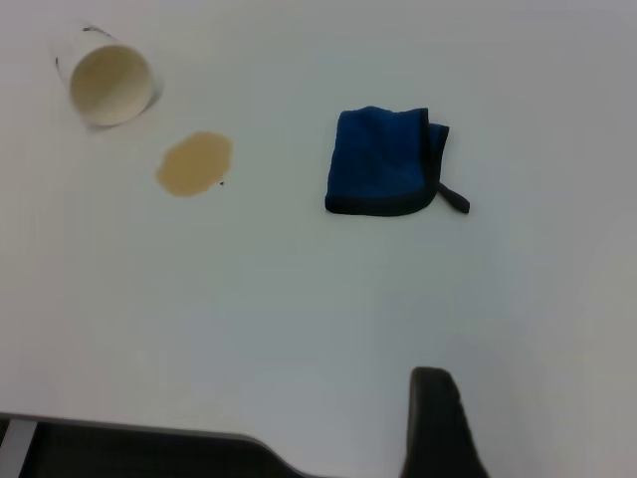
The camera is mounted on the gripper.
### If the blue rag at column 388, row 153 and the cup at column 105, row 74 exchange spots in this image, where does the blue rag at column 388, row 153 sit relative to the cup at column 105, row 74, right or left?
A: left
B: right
A: left

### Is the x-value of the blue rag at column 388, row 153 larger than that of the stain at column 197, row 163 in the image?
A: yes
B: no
A: yes

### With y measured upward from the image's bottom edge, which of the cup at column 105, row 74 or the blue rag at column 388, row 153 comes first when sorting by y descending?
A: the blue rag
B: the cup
B: the cup

